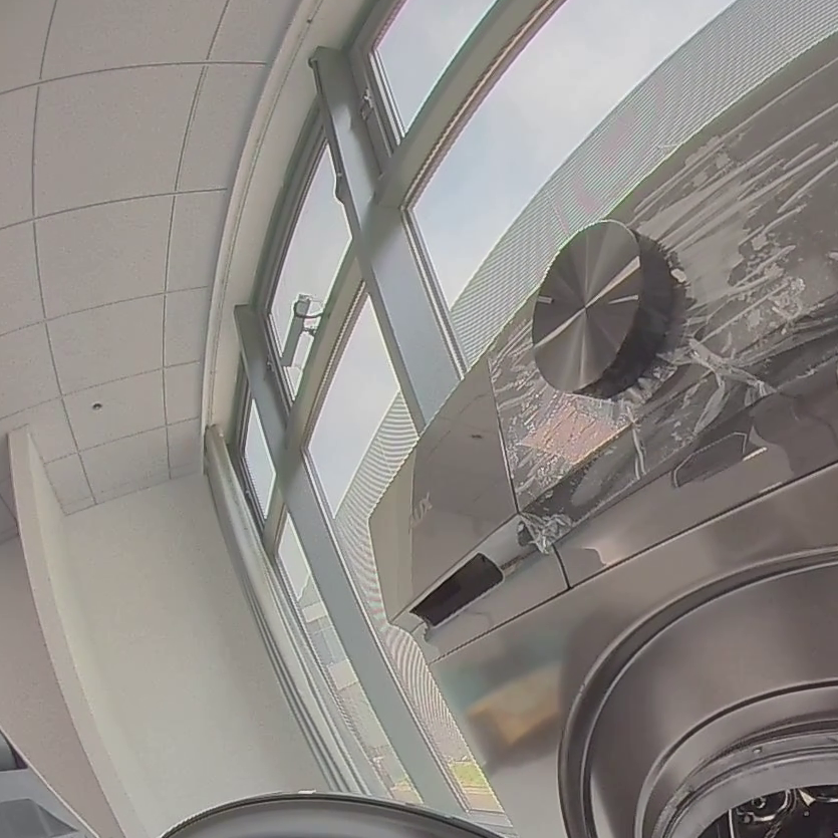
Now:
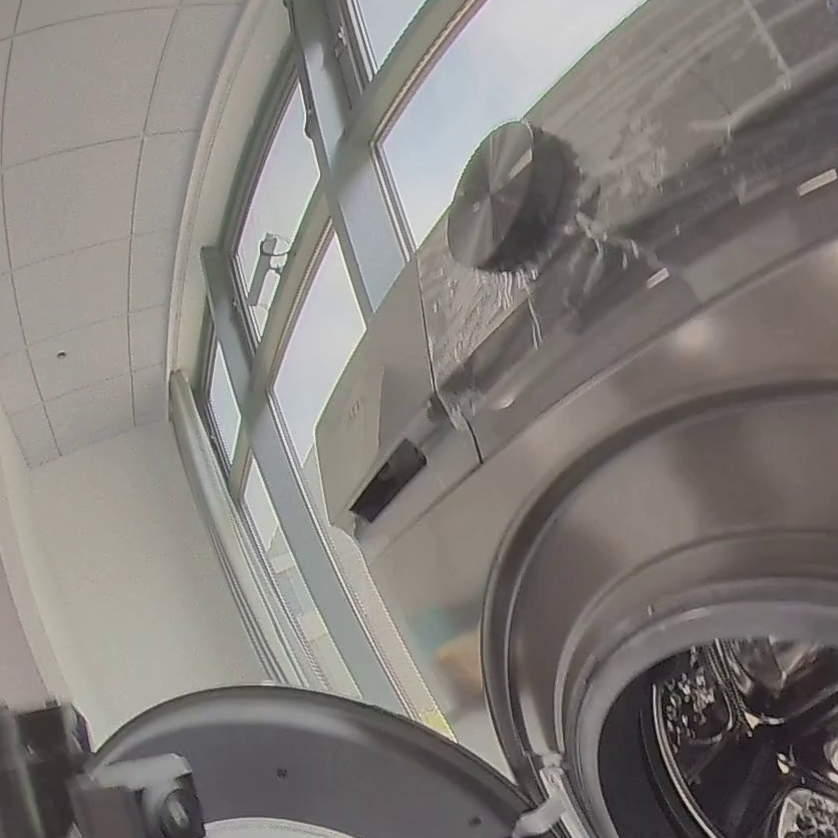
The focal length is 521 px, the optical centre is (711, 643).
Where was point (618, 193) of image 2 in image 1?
[744, 324]
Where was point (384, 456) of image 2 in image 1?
[455, 566]
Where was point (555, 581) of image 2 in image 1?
[647, 709]
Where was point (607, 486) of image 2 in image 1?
[715, 627]
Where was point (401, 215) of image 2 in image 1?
[435, 281]
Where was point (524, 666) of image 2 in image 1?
[598, 777]
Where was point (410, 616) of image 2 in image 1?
[476, 720]
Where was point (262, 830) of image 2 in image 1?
out of view
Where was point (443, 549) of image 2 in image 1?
[518, 664]
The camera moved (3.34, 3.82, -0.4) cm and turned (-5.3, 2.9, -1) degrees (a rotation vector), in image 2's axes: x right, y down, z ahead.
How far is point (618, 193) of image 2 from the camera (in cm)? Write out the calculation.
Same point in image 1: (744, 324)
Lens distortion: too large to triangulate
Estimated depth ≈ 13.1 cm
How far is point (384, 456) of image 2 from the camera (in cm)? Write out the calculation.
Same point in image 1: (455, 566)
Lens distortion: too large to triangulate
Estimated depth ≈ 25.7 cm
